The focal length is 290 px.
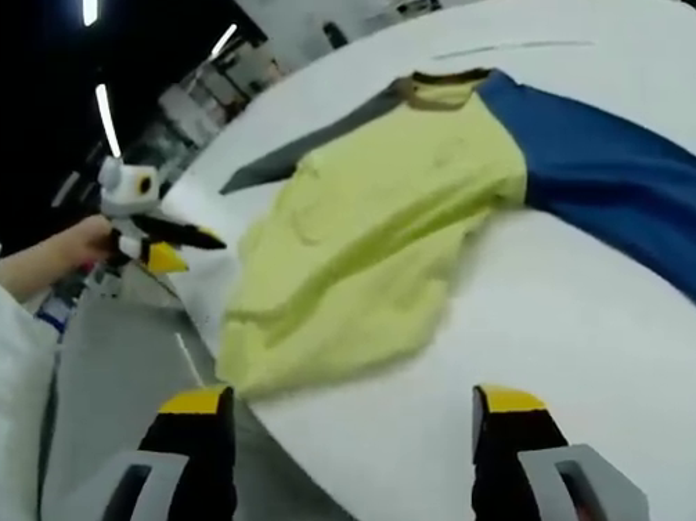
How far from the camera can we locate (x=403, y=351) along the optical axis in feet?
0.523

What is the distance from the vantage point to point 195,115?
13.584 ft

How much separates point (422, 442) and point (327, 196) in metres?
0.240

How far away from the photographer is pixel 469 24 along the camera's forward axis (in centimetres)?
47.5

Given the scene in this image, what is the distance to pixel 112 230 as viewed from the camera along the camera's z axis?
309 millimetres

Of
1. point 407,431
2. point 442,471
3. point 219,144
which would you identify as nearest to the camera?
point 442,471

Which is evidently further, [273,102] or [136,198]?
[273,102]

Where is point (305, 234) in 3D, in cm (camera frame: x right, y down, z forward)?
(-4.1, -2.5, 28.2)

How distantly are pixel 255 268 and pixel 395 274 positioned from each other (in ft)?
0.502

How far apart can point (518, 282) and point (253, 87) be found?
4.800 m

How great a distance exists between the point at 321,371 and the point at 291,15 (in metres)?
3.382

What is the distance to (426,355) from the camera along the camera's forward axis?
0.157m

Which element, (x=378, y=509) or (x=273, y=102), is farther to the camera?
(x=273, y=102)

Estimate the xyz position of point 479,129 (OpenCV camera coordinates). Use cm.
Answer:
(11.9, -11.9, 22.9)

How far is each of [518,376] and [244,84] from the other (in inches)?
192.99

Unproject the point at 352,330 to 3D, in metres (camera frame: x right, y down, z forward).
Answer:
(0.003, 0.045, 0.183)

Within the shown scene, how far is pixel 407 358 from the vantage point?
0.163 m

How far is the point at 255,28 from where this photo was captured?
2530mm

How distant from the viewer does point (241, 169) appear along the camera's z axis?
62.9 cm

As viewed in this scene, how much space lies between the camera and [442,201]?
0.188 metres

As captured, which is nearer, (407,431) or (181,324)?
(407,431)

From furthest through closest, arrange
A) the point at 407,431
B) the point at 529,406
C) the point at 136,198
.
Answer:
1. the point at 136,198
2. the point at 407,431
3. the point at 529,406

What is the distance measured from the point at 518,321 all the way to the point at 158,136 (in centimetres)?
574.2
